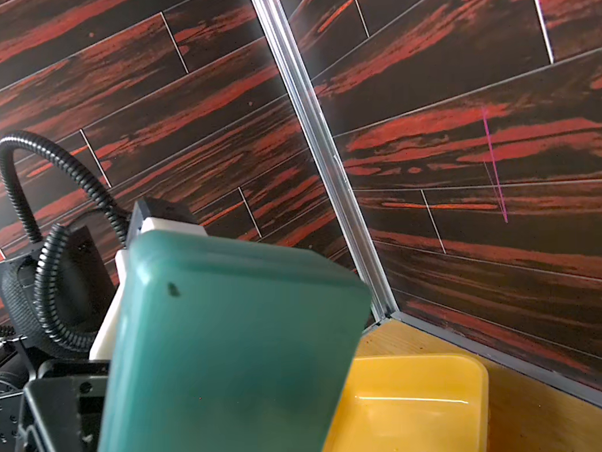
If you measured from the camera, would the point at (483, 413) or the point at (156, 112) be closer? the point at (483, 413)
distance the point at (483, 413) and the point at (584, 287) 174 millimetres
Along the viewing direction, how far away is the point at (395, 405)? 624 millimetres
Depth estimate for the point at (475, 328), please. 718 millimetres
Depth of the point at (584, 287) from the viewer? 516 millimetres
Does the point at (188, 31) sit beyond the 500 millimetres mark from the camera? yes
What distance is the point at (453, 260) from the camera at? 680 millimetres
